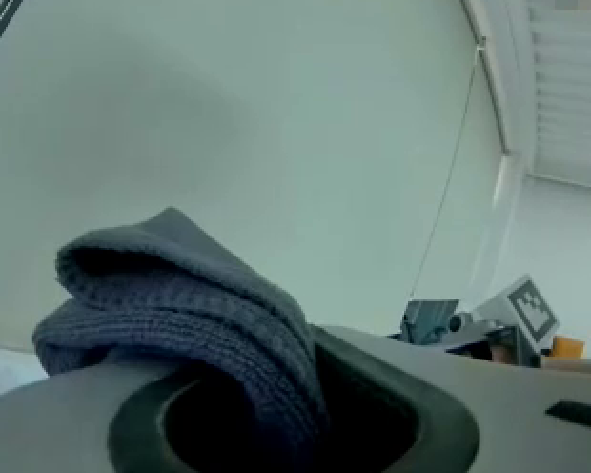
How far into the scene is the point at (25,102), counting from the camera (m)?
Roughly 0.29 metres
I'd like to know which is nearer the camera: the point at (323,33) or the point at (357,102).
The point at (323,33)
what depth is the point at (489,58) at
Answer in m.
Roughly 1.54 metres
Where along the depth axis is the point at (489,212), counting from the camera (m)?
Roughly 2.57 metres
Estimate the distance from the camera to the point at (536,271). Answer in m.
Roughly 2.89 metres
the depth at the point at (504,193) (m)?
Roughly 2.77 metres
In three-dimensional space, how far apart are the point at (504,193) and the point at (489,212) (m)?
Roughly 0.47 metres
